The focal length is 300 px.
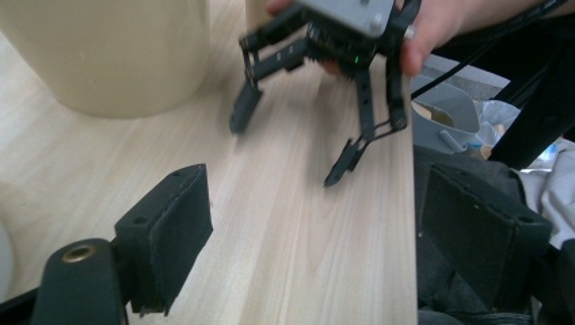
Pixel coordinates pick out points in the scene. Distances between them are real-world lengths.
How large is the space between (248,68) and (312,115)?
7.6 cm

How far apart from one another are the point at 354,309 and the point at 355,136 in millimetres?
144

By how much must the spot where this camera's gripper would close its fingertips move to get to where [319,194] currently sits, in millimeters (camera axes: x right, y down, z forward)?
(15, 17, 112)

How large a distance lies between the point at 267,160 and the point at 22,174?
16.3 cm

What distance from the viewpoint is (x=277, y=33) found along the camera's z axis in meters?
0.210

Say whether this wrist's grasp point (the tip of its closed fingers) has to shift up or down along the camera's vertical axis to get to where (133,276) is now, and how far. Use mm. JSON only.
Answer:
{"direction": "down", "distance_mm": 17}

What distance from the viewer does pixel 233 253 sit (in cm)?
18.8

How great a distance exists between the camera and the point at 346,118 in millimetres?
277

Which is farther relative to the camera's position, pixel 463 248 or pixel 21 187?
pixel 21 187

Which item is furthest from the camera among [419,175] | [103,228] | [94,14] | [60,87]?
[419,175]

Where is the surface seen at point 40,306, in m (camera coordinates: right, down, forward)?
(-0.041, 0.024, 0.048)

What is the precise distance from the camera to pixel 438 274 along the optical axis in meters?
0.317

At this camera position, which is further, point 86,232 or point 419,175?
point 419,175

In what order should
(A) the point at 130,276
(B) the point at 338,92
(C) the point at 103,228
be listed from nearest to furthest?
(A) the point at 130,276 < (C) the point at 103,228 < (B) the point at 338,92

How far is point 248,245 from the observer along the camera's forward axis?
0.193 metres

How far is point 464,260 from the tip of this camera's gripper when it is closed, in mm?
55

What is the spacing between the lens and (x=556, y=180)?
0.302 m

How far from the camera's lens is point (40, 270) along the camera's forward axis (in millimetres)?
162

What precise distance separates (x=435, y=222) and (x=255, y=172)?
6.06 inches

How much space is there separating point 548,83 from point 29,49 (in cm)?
53.6

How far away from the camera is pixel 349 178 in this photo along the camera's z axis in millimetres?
240

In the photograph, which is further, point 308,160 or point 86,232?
point 308,160

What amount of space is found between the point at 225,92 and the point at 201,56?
0.124 feet

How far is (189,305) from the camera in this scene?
0.548 feet

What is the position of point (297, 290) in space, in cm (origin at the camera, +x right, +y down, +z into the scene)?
(0.6, 8.0, 18.3)

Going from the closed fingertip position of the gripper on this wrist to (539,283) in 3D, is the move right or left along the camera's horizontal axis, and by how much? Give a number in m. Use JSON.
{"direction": "right", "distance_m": 0.044}

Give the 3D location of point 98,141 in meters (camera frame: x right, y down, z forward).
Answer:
(-0.138, -0.016, 0.213)
